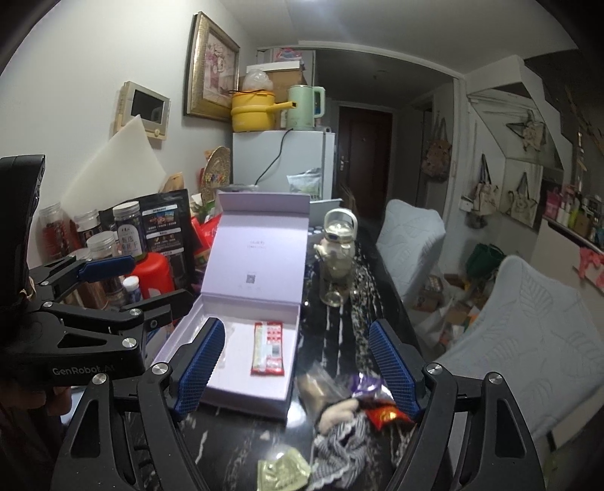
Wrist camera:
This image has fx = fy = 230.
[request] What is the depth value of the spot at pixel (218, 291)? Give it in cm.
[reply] About 48.1 cm.
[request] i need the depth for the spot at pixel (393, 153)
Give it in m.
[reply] It's roughly 3.413 m from the lens.
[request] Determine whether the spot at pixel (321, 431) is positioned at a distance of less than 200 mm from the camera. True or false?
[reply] false
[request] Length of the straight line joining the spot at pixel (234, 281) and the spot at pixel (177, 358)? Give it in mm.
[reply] Approximately 421 mm.
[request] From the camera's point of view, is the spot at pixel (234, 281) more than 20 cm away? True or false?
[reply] true
